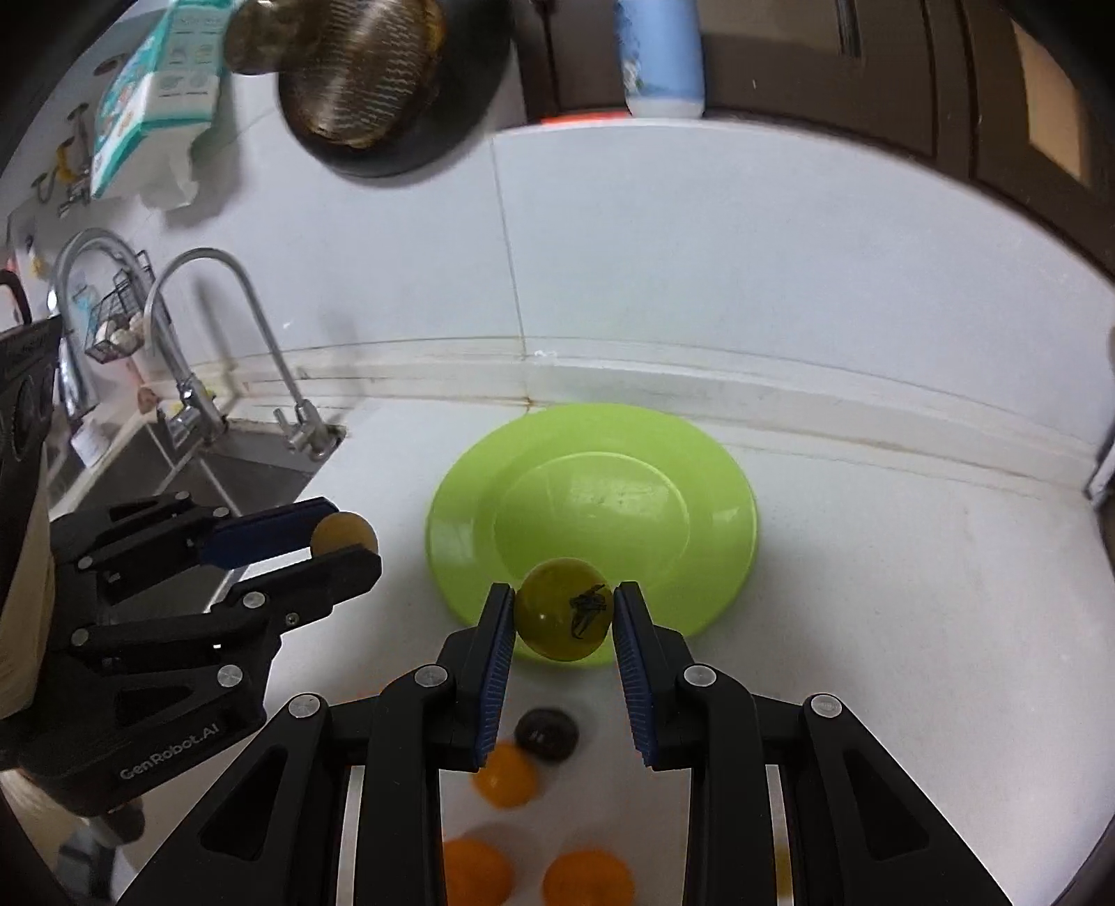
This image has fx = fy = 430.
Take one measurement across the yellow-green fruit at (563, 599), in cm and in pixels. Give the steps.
True size: about 3.0 cm
Edge pixels: (558, 662), (568, 557)
Apparent size = sqrt((568 - 558)^2 + (662 - 557)^2) = 105 px
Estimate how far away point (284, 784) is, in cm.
4.3
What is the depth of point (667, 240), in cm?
27.5
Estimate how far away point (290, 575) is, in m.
0.106
